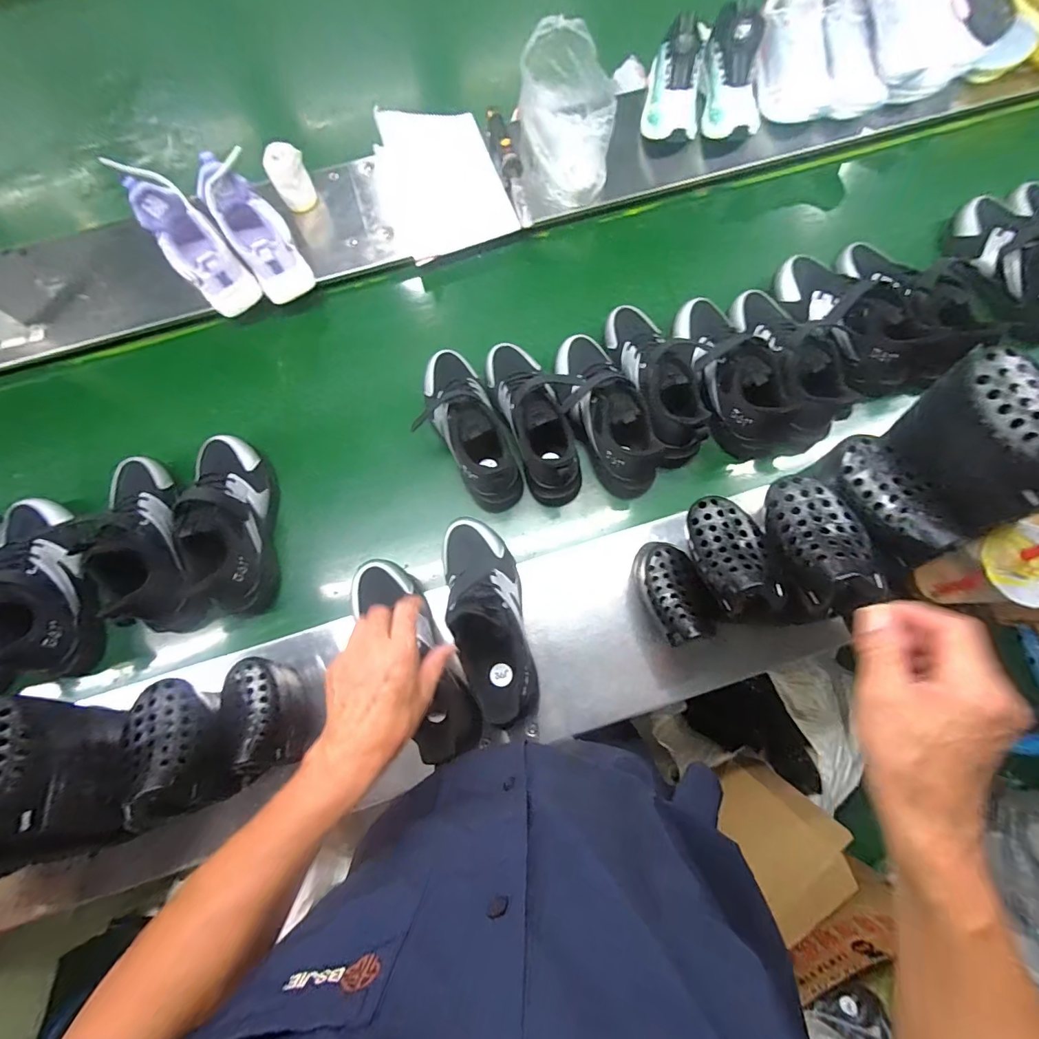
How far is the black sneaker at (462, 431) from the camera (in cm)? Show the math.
Edge pixels: (427, 363), (519, 501)
True size across the view ~ 24.6 cm
Size in the image = sqrt((519 - 427)**2 + (501 - 363)**2) = 166 px
Focal length ~ 450 px
Distance = focal length * true size / size in the image = 450 * 24.6 / 166 = 66.7 cm
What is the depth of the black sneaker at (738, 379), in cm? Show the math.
Edge pixels: (704, 297), (764, 458)
True size across the view ~ 25.8 cm
Size in the image = sqrt((764 - 704)**2 + (458 - 297)**2) = 172 px
Distance = focal length * true size / size in the image = 450 * 25.8 / 172 = 67.5 cm
